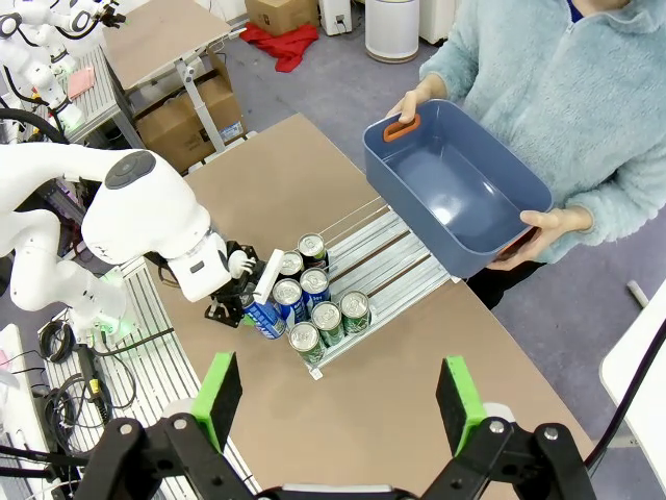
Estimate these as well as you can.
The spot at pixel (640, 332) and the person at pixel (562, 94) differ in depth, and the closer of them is the person at pixel (562, 94).
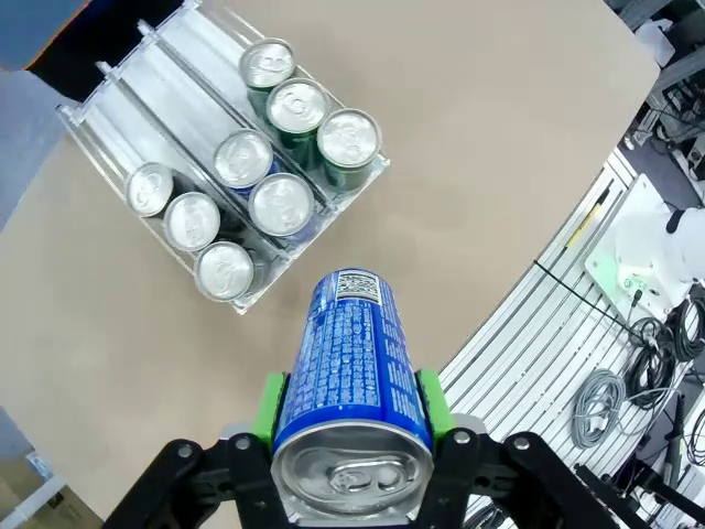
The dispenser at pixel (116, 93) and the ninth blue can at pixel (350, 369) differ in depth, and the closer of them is the ninth blue can.
